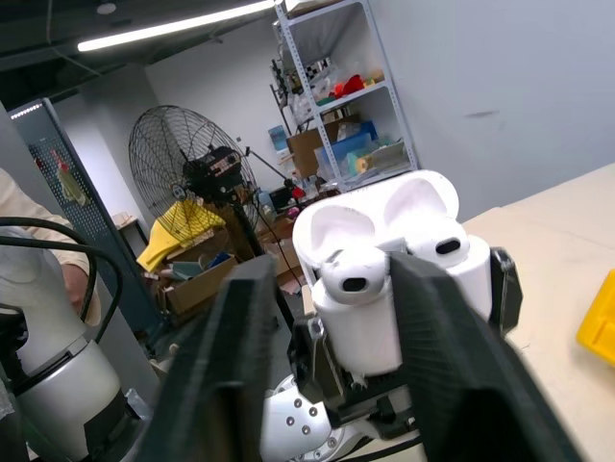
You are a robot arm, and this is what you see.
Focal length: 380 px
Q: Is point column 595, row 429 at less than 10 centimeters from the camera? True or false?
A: False.
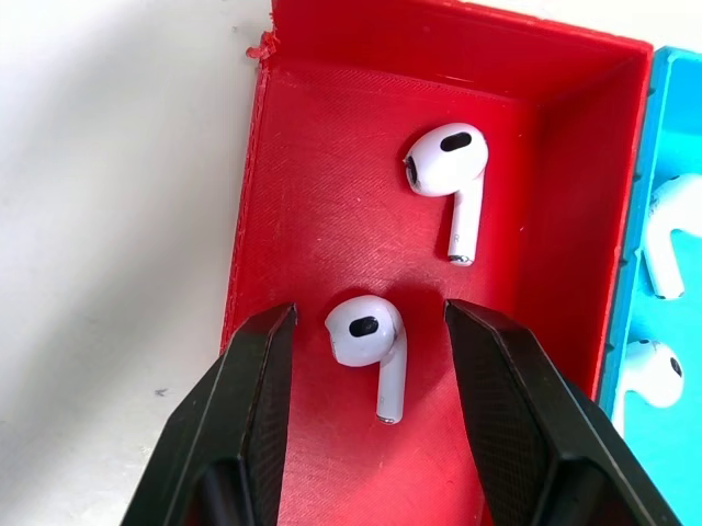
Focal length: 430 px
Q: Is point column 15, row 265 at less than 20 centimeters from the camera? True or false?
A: True.
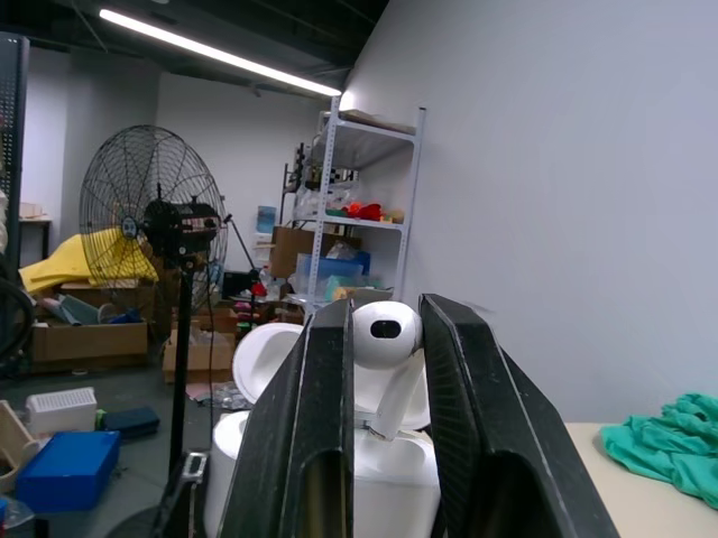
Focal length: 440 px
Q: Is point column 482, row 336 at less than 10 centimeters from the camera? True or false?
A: True.
